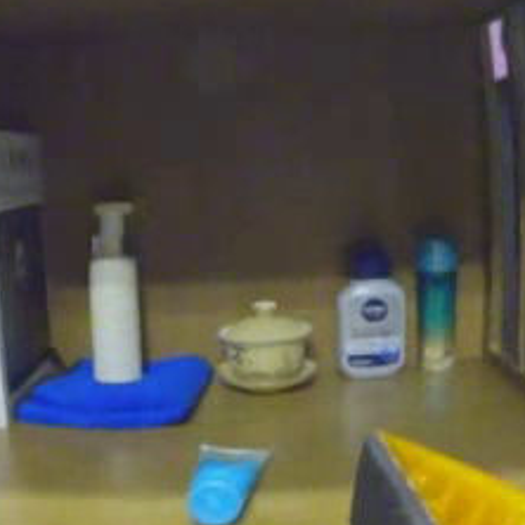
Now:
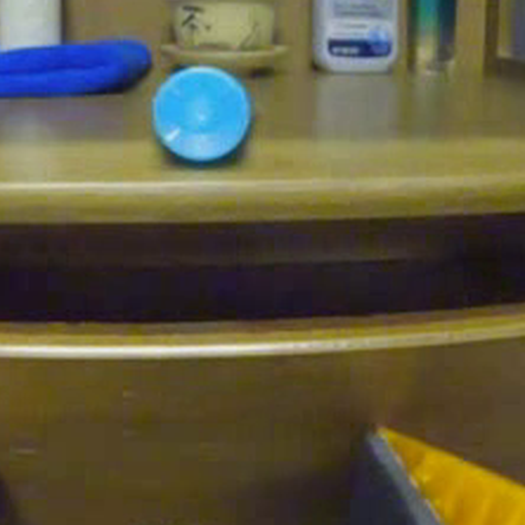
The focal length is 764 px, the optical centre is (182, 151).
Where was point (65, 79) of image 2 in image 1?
[142, 418]
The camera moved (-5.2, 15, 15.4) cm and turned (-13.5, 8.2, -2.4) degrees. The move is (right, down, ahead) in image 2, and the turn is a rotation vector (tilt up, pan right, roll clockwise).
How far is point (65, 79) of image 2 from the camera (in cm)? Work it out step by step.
Match in image 1: (142, 418)
Lens distortion: too large to triangulate
Depth ~ 43.3 cm
